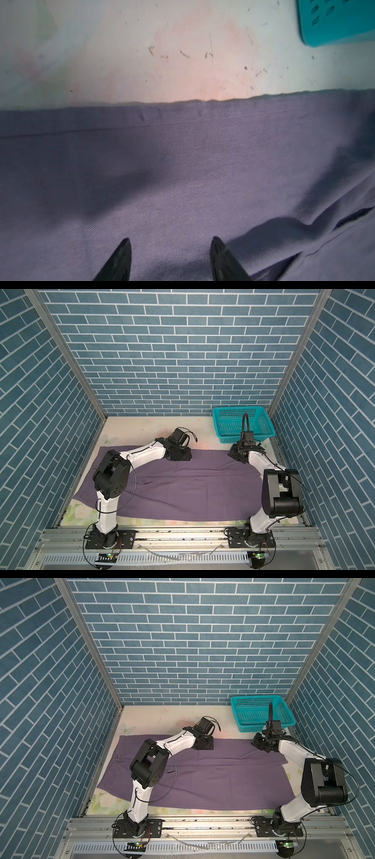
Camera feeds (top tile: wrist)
tcp to the teal perforated basket at pixel (341, 29) along the approach axis, how far
Answer in meters.
0.125 metres
How far apart are the fingertips and the cloth at pixel (170, 170)? Answer in meters.
0.059 metres
How far laterally do the gripper fingers have to travel to be aligned with the teal perforated basket at pixel (341, 29)? Answer in meters.
Right: 0.169 metres
